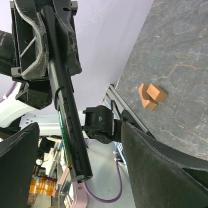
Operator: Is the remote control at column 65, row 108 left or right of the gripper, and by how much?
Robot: 0.9 centimetres left
